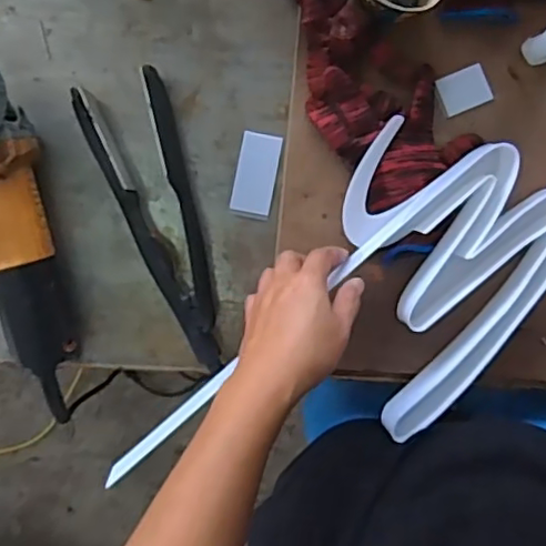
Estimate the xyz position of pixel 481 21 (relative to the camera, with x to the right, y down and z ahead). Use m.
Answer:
(0.203, -0.246, 0.598)

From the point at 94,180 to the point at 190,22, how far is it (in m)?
0.176

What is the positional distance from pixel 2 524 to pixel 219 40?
110.4 centimetres

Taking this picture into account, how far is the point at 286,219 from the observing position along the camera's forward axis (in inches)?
24.92

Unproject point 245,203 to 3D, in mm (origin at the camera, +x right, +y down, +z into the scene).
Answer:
(-24, -70, 641)

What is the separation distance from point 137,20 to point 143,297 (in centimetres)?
26.6

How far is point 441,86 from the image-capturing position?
61.5 centimetres

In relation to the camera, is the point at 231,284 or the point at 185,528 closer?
the point at 185,528

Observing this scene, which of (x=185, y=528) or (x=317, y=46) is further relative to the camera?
(x=317, y=46)

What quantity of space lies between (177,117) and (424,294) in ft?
0.948

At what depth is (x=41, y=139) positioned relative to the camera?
0.635 meters

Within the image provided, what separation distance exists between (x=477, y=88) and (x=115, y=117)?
353 mm

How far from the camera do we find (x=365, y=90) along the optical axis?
1.960 ft

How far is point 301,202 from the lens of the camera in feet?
2.062

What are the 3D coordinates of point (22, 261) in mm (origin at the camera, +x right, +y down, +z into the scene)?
(-209, -14, 596)

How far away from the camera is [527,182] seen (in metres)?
0.635

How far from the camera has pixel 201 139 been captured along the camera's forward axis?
637 millimetres

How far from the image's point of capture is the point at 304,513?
0.551 m

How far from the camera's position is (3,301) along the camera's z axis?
0.605 m

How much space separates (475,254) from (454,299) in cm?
4.5
